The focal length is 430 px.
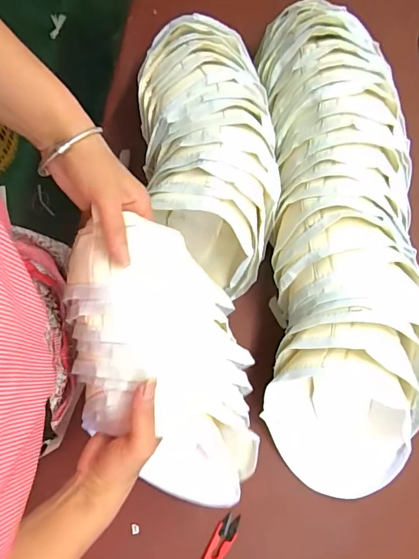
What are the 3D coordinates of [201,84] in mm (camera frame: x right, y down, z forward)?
(-10, -241, 562)

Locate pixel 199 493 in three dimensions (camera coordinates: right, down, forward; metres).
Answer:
(-0.012, 0.259, 0.501)

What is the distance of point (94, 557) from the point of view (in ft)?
1.78

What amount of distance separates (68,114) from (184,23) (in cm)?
34.0

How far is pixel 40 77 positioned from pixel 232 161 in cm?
23.0

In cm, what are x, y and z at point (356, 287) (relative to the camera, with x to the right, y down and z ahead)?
(16.8, 1.0, 49.6)

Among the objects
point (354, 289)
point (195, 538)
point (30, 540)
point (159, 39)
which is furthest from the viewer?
point (159, 39)

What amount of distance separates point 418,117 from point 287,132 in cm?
31.3

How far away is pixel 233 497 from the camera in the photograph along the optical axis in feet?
1.60

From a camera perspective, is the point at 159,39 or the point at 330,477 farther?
the point at 159,39

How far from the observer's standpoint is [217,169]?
1.717 ft

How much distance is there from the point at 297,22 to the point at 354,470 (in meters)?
0.61

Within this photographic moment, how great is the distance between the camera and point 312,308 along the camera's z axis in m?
0.52

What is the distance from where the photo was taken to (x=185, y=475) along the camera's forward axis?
19.41 inches

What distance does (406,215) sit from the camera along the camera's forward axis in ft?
1.86

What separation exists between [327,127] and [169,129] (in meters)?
0.20

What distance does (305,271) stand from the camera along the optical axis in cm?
54.2

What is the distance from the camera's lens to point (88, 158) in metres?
0.37

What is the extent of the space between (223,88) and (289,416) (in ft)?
1.43

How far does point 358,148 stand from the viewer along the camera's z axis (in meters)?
0.53

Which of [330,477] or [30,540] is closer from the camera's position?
[30,540]

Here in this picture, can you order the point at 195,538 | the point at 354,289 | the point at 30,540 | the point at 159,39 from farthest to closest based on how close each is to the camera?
1. the point at 159,39
2. the point at 195,538
3. the point at 354,289
4. the point at 30,540

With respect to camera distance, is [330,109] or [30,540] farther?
[330,109]
